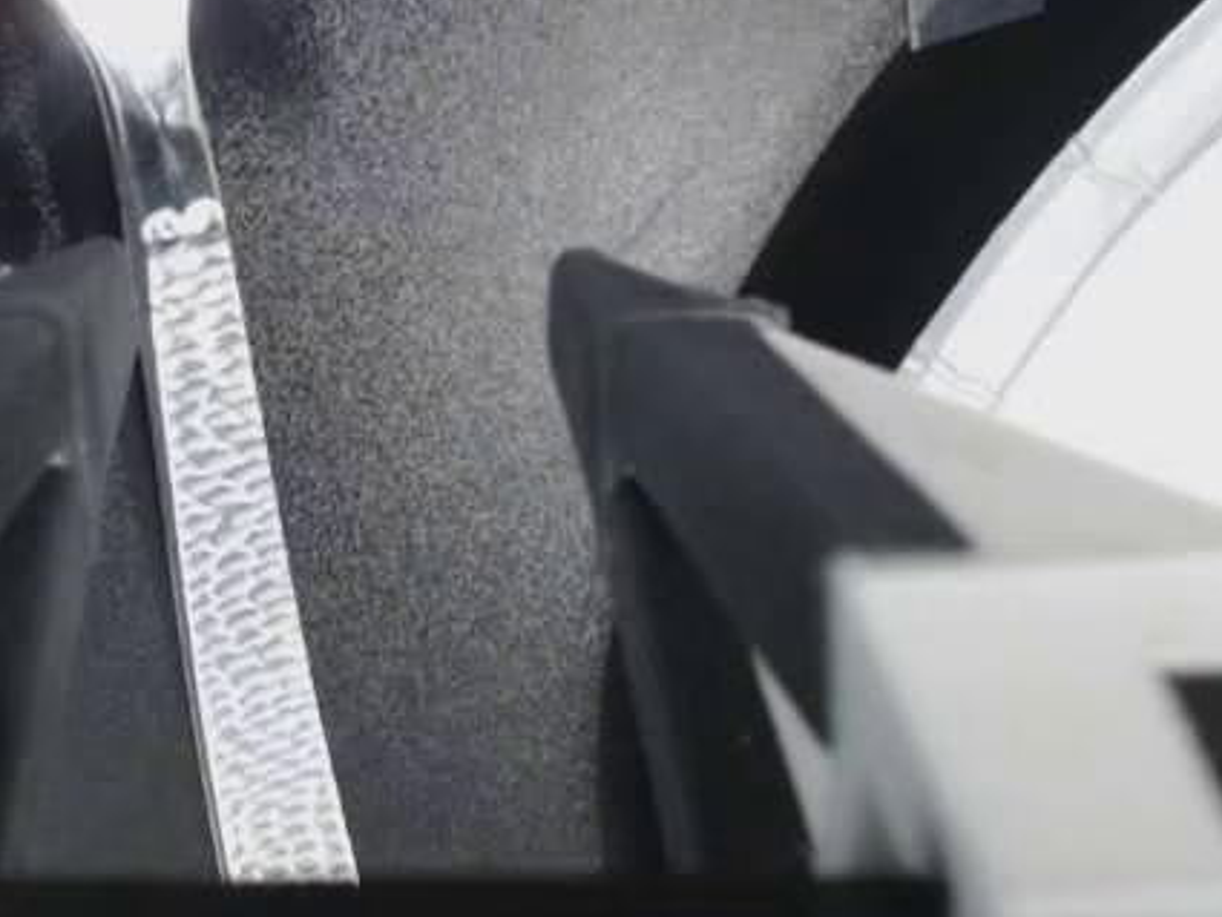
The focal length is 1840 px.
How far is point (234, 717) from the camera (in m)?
0.196
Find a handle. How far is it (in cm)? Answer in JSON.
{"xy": [274, 794], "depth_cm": 20.0}
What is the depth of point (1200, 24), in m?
0.180
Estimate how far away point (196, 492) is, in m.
0.177
